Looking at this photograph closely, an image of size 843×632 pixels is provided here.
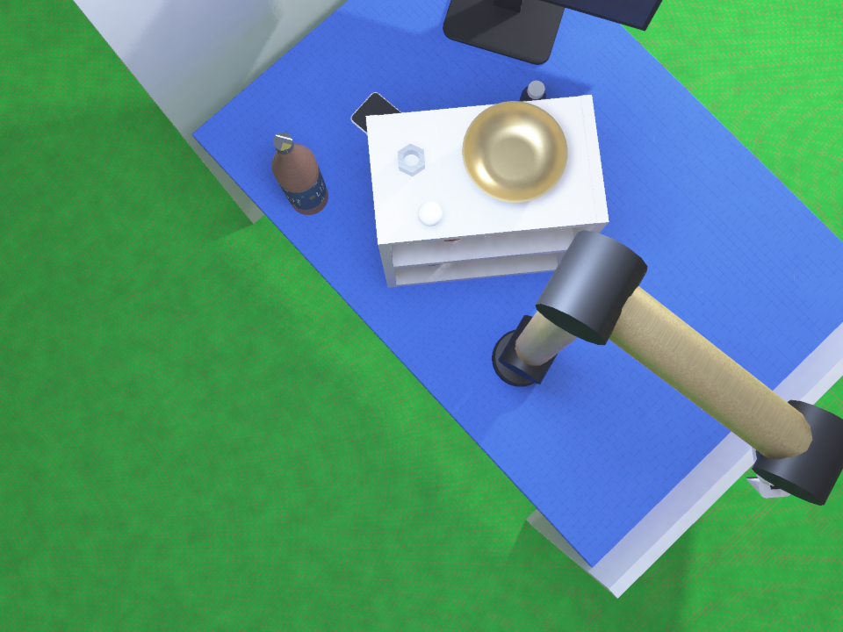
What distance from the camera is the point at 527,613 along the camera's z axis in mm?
2338

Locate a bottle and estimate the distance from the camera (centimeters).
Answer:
(299, 175), 137.4 centimeters

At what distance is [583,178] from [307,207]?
0.548 metres

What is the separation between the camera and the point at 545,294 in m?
0.812

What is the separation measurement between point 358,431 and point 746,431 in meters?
1.643

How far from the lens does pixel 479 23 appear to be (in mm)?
1622

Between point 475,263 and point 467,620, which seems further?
point 467,620

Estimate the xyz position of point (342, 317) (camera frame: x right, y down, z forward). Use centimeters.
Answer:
(-23.4, 0.4, 245.6)

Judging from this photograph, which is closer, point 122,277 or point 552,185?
point 552,185

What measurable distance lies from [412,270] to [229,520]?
46.99 inches

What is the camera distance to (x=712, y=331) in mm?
1547

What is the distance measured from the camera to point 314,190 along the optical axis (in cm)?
145.5

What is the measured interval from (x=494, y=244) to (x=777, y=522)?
60.01 inches

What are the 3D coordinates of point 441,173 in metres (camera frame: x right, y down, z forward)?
(0.029, -0.210, 1.213)

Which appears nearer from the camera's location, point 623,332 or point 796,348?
point 623,332

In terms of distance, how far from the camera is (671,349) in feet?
2.701

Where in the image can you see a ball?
(429, 213)

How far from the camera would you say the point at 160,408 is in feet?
7.932

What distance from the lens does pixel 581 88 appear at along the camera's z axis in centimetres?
161.4
